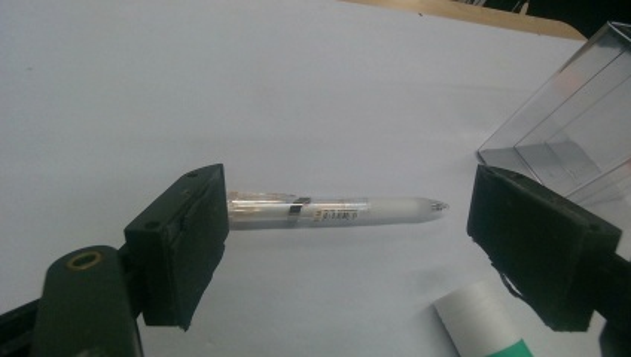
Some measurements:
Who's farther from the camera here, the point at (414,264) or the point at (488,223)?
point at (414,264)
The point at (435,115) is how far from the camera, in meters? Leave out the unit.
0.251
What's the depth of the point at (107,17) in this frame, in meters? Leave out the unit.
0.208
For this image, determine the depth of the point at (401,49). I need it in meters. Leave out the unit.
0.299
What's the depth to the point at (325,246), in meters? Leave out the unit.
0.156
I'm checking: the point at (75,201) further than 0.06 m from the camera?
Yes.
